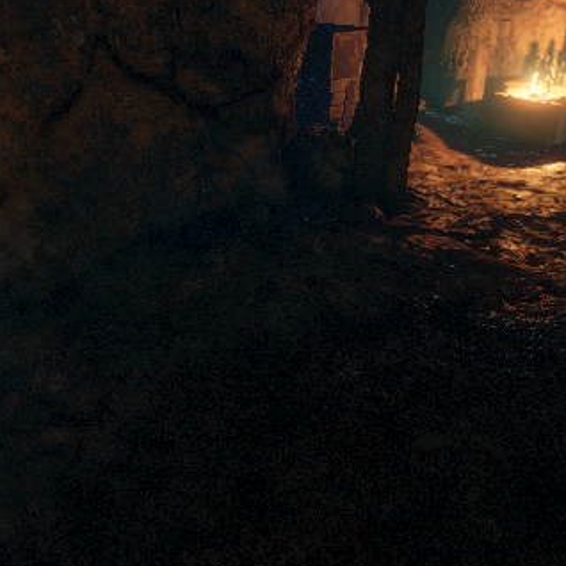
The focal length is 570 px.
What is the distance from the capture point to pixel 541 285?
4975 millimetres

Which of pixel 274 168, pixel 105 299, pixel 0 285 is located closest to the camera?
pixel 0 285

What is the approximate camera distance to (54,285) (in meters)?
4.06

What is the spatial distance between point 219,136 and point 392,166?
1.82m

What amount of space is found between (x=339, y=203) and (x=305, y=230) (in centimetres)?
108

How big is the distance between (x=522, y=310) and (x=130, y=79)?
138 inches

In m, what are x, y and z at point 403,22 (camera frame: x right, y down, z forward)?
(1.13, -2.49, 5.42)

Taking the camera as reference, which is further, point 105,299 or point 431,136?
point 431,136

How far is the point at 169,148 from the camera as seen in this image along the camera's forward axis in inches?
202

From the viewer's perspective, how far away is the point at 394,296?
457cm

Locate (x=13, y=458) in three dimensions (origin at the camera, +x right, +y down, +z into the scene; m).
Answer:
(-1.36, 0.88, 2.80)

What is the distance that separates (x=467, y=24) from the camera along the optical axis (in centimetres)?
942

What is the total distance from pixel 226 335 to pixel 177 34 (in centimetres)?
256

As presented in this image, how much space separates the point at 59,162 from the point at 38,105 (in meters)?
0.46

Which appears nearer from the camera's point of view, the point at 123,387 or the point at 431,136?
the point at 123,387

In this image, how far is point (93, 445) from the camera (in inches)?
118

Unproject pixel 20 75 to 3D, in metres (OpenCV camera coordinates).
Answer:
(-1.88, -1.48, 3.69)

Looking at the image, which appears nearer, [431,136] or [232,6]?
[232,6]

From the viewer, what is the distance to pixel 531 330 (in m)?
4.20

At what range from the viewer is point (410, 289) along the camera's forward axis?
4.64 metres

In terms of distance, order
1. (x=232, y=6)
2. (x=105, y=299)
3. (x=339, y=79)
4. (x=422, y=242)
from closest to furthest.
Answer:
(x=105, y=299) → (x=232, y=6) → (x=422, y=242) → (x=339, y=79)

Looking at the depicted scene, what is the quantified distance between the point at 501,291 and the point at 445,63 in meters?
6.92

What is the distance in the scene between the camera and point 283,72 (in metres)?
5.47
